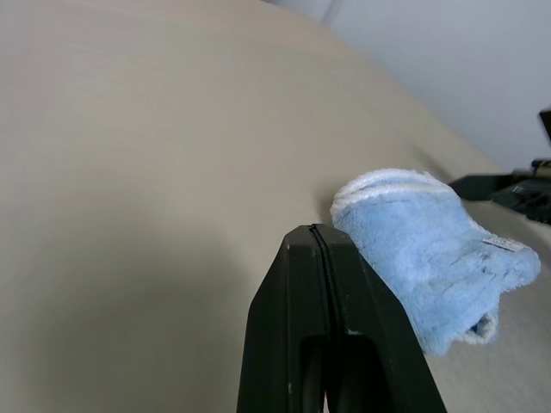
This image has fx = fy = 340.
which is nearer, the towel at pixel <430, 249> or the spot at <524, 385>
The towel at pixel <430, 249>
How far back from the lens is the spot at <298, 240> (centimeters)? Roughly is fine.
8 centimeters
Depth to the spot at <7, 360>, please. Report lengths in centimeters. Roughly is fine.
11 centimeters
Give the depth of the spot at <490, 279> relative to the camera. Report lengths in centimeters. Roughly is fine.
17 centimeters
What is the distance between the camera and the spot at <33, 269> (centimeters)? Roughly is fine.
14 centimeters
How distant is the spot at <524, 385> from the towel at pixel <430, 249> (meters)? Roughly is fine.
0.13 meters
